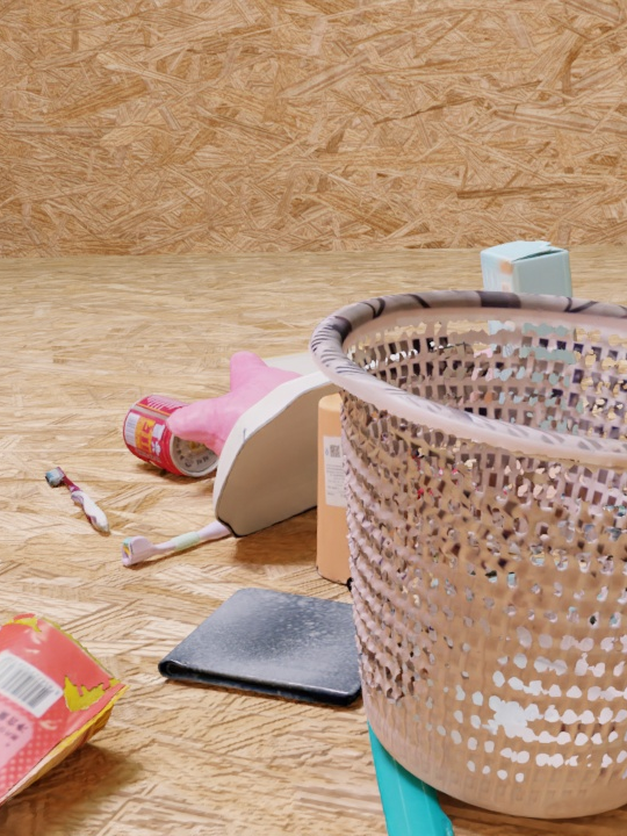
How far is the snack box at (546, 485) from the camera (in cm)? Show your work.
Edges: (482, 473), (619, 498)
Actual size parallel to the image plane ≈ 11.4 cm
Size in the image = sqrt((619 - 482)^2 + (498 - 473)^2) = 139 px
Focal length ≈ 1070 px
Depth = focal length * actual size / size in the image = 1070 * 11.4 / 139 = 87.8 cm
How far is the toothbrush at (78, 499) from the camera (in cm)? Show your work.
Edges: (47, 470), (110, 532)
Actual size parallel to the image plane ≈ 7.6 cm
Size in the image = sqrt((110 - 47)^2 + (532 - 470)^2) = 88 px
Depth = focal length * actual size / size in the image = 1070 * 7.6 / 88 = 92.4 cm
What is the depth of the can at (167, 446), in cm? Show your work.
Edges: (129, 450), (213, 451)
Actual size parallel to the image plane ≈ 7.9 cm
Size in the image = sqrt((213 - 129)^2 + (451 - 450)^2) = 84 px
Depth = focal length * actual size / size in the image = 1070 * 7.9 / 84 = 100.6 cm
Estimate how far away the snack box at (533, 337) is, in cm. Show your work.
Edges: (525, 241), (546, 409)
Actual size parallel to the image plane ≈ 13.9 cm
Size in the image = sqrt((546 - 525)^2 + (409 - 241)^2) = 169 px
Depth = focal length * actual size / size in the image = 1070 * 13.9 / 169 = 88.0 cm
